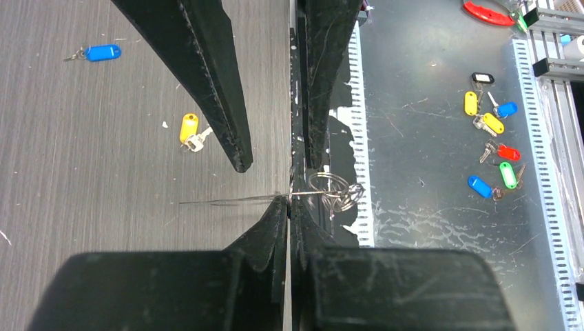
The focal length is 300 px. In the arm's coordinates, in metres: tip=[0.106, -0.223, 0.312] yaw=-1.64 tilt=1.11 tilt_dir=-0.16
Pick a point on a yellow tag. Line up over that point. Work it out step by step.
Yellow tag: at (189, 125)
Spot straight below the gripper: (256, 226)
Gap right in the image ≈ -0.103 m
Gap up in the image ≈ 0.146 m
Image right, in the arm's axes = (cos(yaw), sin(yaw)) = (cos(-1.64), sin(-1.64)) = (-0.069, -0.998)
Image up, in the arm's axes = (-sin(yaw), cos(yaw)) = (0.998, -0.069)
Move = gap right × image right + gap up × image up = -0.103 × (-0.069, -0.998) + 0.146 × (0.998, -0.069) = (0.153, 0.093) m
New position = tip + move = (0.106, -0.223) + (0.153, 0.093) = (0.259, -0.130) m
Distance to move = √(0.153² + 0.093²) = 0.179 m
Already lined up (within 0.02 m)? 0.179 ≥ 0.02, so no
